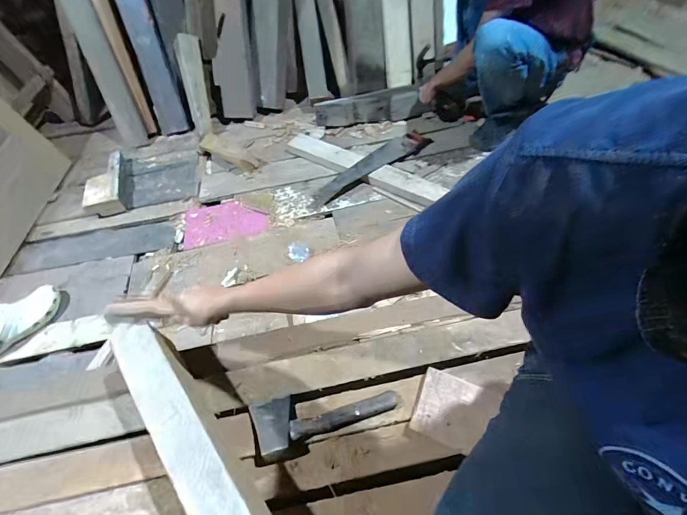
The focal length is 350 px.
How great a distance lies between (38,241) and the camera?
1.240m

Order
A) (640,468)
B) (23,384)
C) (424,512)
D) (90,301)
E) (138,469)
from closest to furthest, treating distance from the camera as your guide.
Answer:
(640,468)
(424,512)
(138,469)
(23,384)
(90,301)

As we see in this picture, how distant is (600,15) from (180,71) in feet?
6.898

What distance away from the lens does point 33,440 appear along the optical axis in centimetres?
68.1

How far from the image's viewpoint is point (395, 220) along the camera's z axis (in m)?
1.174

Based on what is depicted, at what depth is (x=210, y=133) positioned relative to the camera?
5.317 ft

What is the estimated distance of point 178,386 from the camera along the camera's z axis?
1.904 ft

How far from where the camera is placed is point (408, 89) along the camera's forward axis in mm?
1520

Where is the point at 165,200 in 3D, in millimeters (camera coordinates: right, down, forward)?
(-690, -219, 1346)

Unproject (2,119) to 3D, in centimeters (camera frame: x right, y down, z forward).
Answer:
(-135.9, -54.9, 138.7)

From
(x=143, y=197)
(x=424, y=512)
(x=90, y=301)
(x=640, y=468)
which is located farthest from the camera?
(x=143, y=197)

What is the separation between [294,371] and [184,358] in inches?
9.36

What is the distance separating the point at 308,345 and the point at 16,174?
4.718ft

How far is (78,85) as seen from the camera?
1.718m

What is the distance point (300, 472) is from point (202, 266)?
2.293 ft

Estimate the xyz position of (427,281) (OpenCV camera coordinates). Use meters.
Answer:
(0.079, 0.023, 0.328)

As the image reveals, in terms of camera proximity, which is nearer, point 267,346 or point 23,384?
point 267,346

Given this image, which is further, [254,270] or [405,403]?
[254,270]

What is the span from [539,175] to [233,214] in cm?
119.3

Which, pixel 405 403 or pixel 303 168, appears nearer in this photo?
pixel 405 403

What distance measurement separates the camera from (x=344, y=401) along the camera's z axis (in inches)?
26.66

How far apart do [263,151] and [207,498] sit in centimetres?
128.2

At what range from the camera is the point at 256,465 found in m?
0.628
